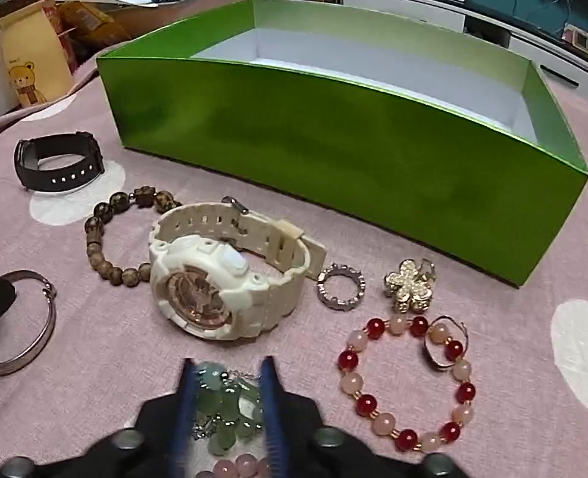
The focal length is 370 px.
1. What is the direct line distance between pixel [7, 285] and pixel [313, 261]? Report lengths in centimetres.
It comes to 15.3 centimetres.
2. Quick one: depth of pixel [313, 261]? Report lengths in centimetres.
16.0 centimetres, roughly.
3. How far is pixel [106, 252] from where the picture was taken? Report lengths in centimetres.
About 17.3 centimetres from the camera.
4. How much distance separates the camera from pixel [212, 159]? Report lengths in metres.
The camera is 0.212 metres from pixel [212, 159].
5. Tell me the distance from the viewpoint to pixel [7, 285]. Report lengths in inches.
It's 5.6 inches away.
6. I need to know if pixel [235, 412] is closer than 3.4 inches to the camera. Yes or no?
No.
